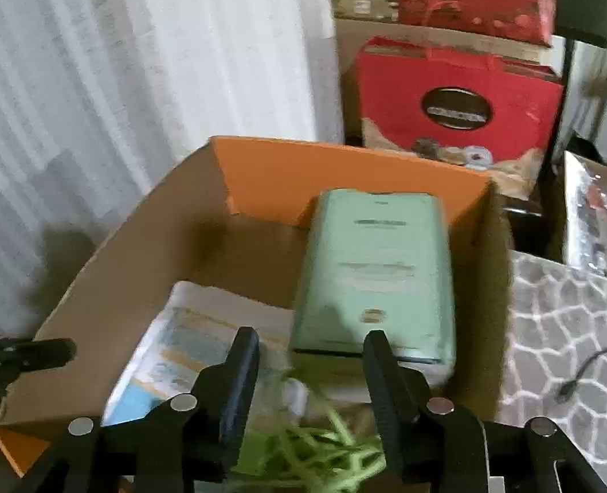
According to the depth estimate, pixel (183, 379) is 9.5 in from the camera.
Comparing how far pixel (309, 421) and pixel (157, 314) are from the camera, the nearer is pixel (309, 421).
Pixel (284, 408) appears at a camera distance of 8.6 in.
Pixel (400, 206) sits 8.7 in from the camera.
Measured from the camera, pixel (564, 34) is 16.8 in away.
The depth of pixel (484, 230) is 8.9 in.
